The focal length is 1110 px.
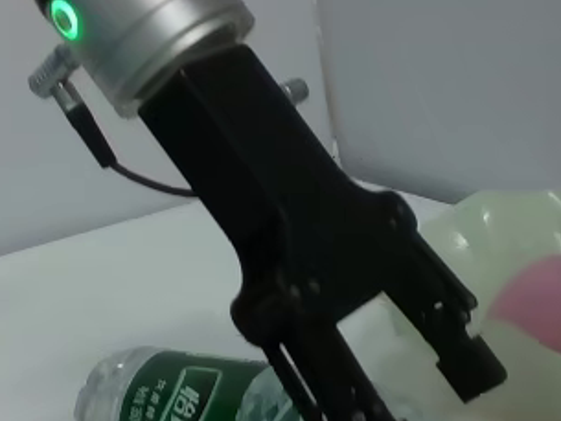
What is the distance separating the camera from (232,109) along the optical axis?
32.2 cm

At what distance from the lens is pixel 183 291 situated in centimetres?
70.3

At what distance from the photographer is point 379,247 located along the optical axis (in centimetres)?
32.9

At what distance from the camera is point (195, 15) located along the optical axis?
326 millimetres

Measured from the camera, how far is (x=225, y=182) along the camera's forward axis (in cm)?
32.2

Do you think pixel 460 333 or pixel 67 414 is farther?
pixel 67 414

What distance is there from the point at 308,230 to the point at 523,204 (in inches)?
11.77

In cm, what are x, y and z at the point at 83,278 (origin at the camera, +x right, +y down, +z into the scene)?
(-13.6, 4.7, 76.5)

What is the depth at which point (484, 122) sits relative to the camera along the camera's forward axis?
2.496 feet

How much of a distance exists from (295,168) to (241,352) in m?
0.286

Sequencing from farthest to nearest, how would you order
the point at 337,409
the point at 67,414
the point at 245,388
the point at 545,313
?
the point at 67,414 → the point at 545,313 → the point at 245,388 → the point at 337,409

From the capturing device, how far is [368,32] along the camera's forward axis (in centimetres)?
86.8

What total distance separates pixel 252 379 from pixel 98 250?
431 millimetres

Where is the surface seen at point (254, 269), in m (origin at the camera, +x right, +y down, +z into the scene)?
(-0.007, 0.017, 0.322)

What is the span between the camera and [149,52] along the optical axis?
0.324m

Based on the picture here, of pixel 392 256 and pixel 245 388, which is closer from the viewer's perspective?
pixel 392 256

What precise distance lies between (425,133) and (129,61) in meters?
0.526

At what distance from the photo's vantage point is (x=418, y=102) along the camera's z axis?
830 millimetres

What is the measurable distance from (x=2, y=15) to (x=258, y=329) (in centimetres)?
58.0

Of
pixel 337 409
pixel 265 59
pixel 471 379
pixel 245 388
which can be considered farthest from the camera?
pixel 265 59

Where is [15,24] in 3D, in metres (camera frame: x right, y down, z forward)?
(-0.198, -0.139, 0.836)

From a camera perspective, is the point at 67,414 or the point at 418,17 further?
the point at 418,17

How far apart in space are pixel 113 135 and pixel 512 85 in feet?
1.071
